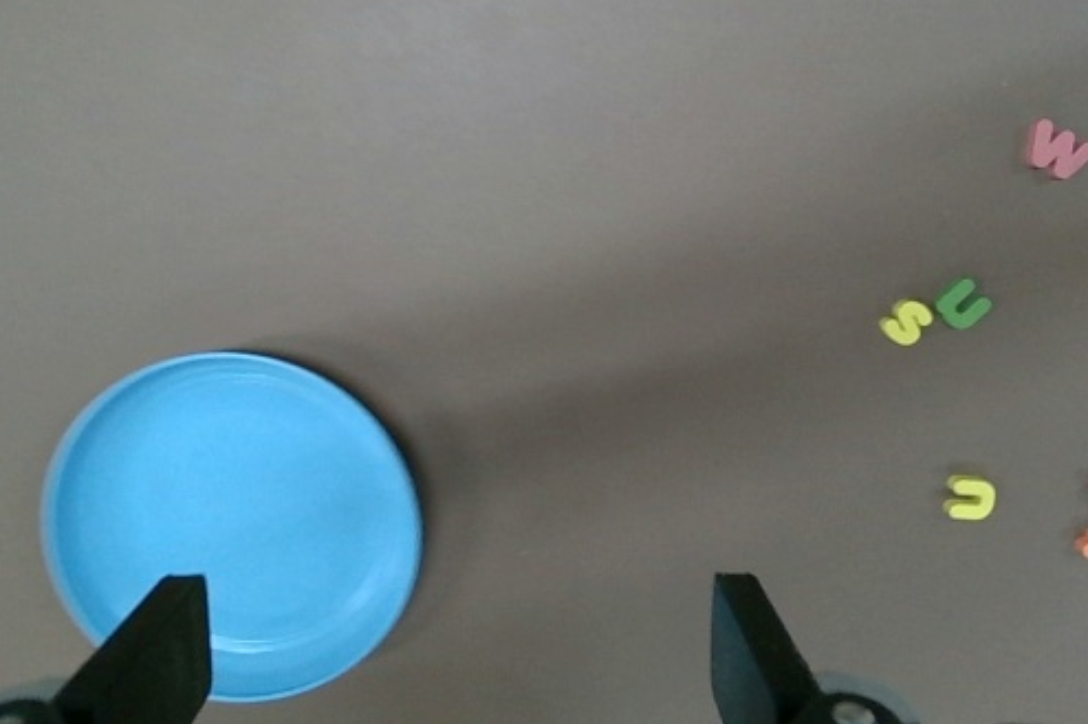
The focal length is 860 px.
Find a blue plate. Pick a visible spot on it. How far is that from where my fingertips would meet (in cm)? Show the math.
Where the fingertips would meet: at (464, 591), depth ≈ 16.4 cm
Blue plate: at (230, 467), depth ≈ 46.7 cm
Ahead = object depth − fingertip depth = 46.7 − 16.4 = 30.3 cm
Right of the fingertips ≈ -14.7 cm
Down from the fingertips ≈ 4.6 cm
Total distance = √(ahead² + right² + down²) = √(30.3² + (-14.7)² + 4.6²) = 34.0 cm
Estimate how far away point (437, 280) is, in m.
0.46
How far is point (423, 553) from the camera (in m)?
0.48
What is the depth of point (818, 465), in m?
0.48
